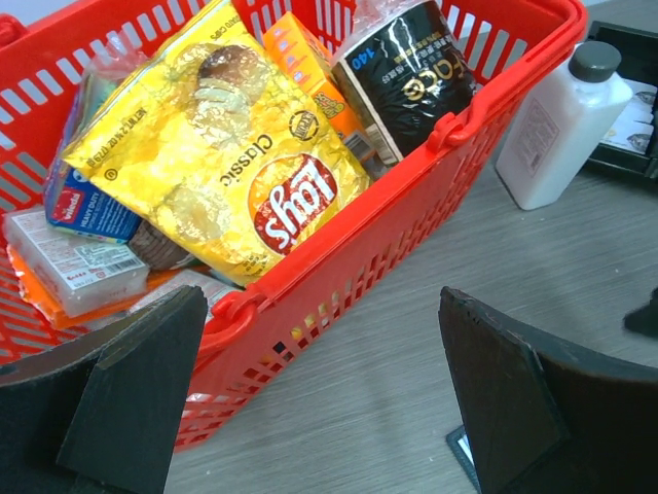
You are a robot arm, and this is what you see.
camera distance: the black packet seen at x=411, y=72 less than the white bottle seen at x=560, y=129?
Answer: Yep
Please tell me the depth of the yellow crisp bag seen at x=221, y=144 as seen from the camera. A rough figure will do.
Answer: 32 cm
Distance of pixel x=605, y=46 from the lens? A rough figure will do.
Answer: 33 cm
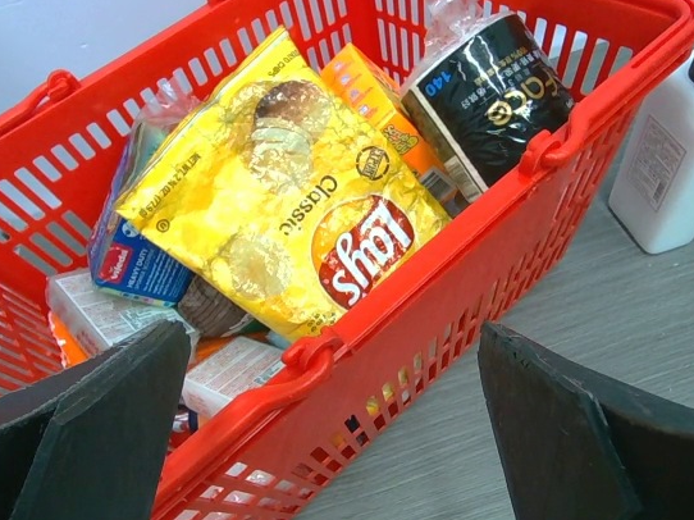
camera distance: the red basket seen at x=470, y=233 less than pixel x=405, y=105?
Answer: Yep
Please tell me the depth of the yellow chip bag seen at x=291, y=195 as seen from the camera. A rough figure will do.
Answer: 36 cm
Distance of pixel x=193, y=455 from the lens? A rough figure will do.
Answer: 19 cm
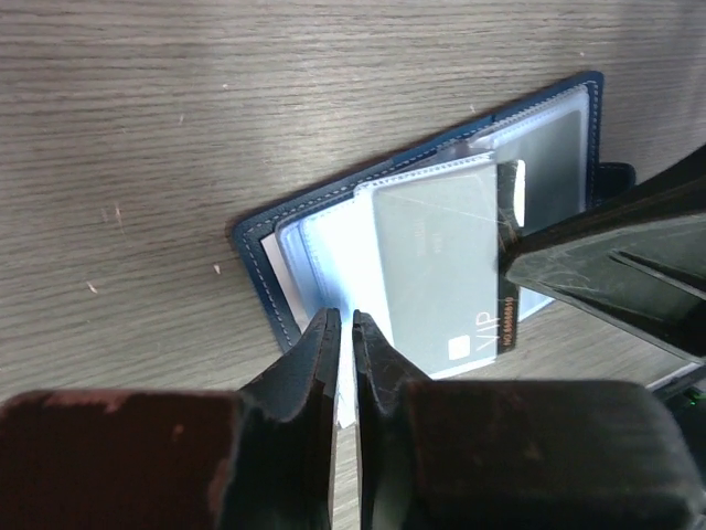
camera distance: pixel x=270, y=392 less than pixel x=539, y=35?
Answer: Yep
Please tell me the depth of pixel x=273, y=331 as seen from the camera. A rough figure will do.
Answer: 15 cm
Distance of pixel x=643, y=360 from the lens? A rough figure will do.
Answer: 31 cm
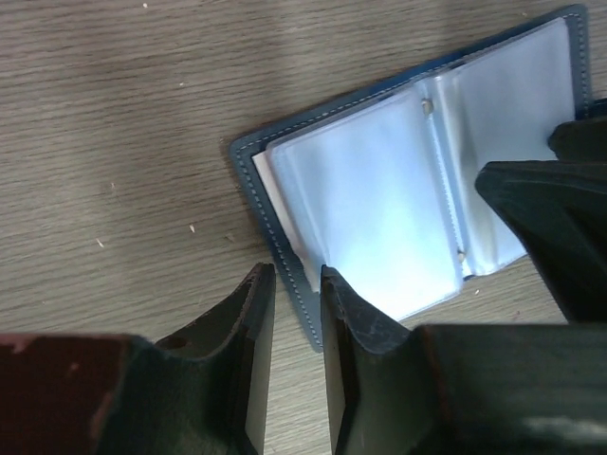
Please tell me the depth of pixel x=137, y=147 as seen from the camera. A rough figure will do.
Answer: 13 cm
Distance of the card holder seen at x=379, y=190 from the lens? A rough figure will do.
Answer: 15 cm
